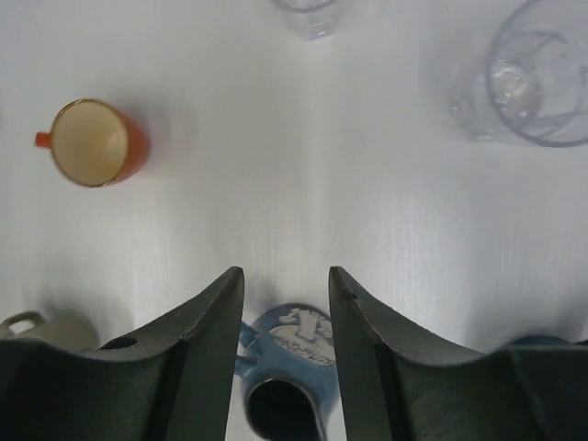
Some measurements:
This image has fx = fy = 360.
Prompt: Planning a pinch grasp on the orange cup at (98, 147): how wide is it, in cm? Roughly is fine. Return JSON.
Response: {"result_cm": 7}

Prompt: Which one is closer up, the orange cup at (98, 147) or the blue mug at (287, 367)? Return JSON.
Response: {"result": "blue mug"}

